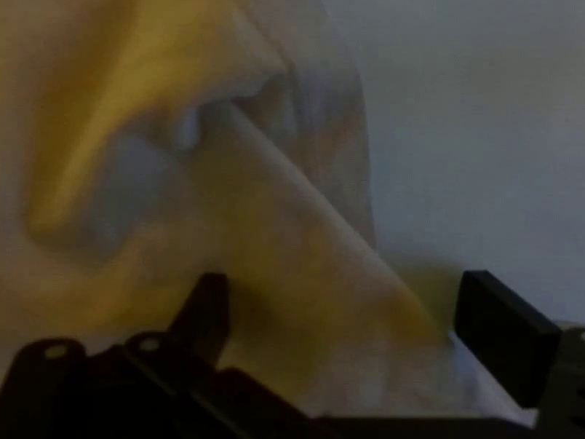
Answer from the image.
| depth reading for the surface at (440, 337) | 16 centimeters |
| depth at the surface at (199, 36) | 14 centimeters |
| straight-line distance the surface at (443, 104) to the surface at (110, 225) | 10 centimeters |
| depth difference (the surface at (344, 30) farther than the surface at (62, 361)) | 5 centimeters |
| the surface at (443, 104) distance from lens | 16 centimeters |
